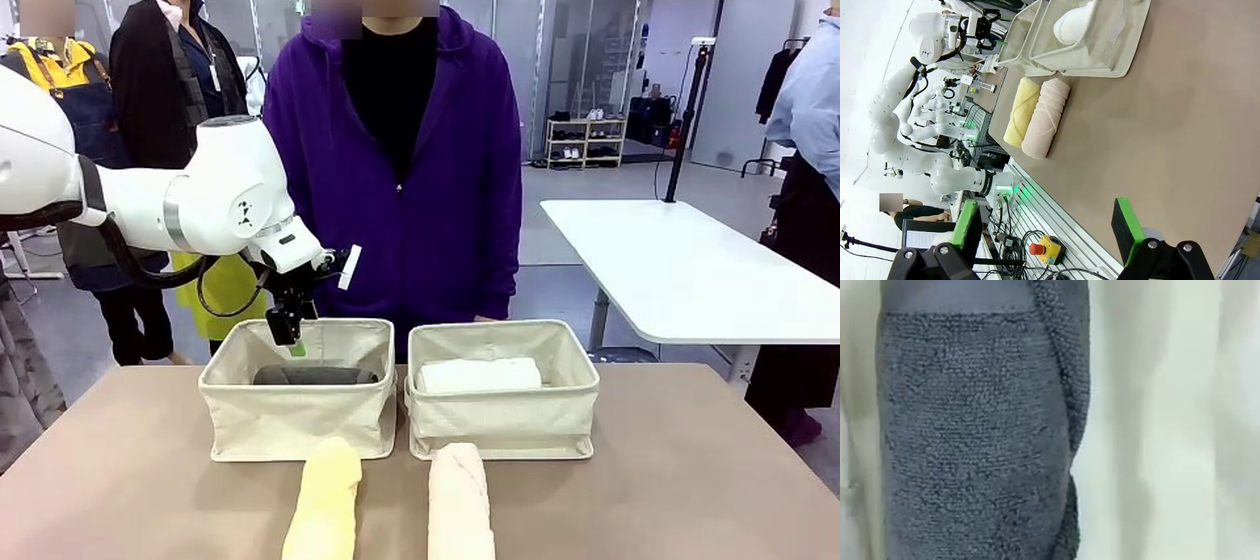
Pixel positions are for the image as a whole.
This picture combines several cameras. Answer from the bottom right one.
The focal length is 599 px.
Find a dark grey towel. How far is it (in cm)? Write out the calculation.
Position in the image: (976, 469)
Opposite edges: (882, 464), (1072, 464)
Size in pixels = 1072 − 882 = 190 px
True size ≈ 7.8 cm
Depth = focal length × true size / size in pixels = 599 × 7.8 / 190 = 24.6 cm
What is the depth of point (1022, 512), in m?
0.24
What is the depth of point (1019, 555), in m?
0.24
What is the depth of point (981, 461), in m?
0.23
